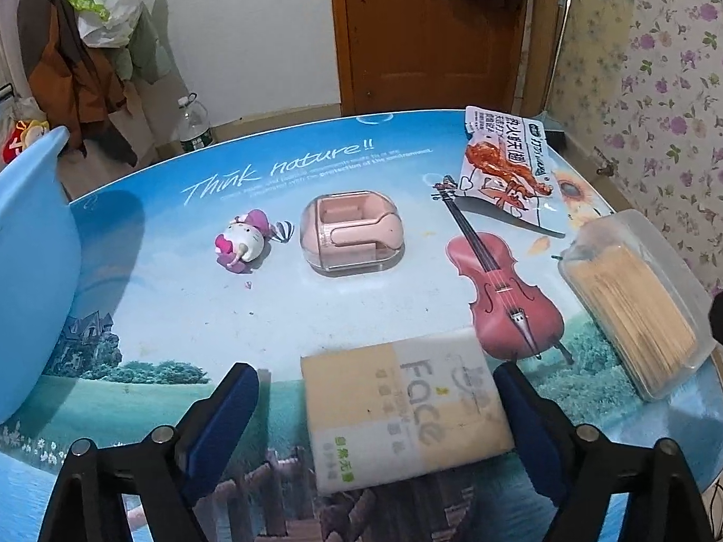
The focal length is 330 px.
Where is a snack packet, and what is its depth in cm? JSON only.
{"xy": [508, 163], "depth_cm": 20.6}
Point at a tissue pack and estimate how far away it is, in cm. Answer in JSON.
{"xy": [406, 416], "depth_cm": 9.0}
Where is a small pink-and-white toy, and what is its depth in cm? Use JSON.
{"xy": [244, 245], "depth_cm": 14.7}
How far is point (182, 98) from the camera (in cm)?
106.1
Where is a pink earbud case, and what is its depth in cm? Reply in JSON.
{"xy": [352, 230], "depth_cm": 13.7}
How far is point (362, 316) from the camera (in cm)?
13.9
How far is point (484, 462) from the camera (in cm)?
9.7
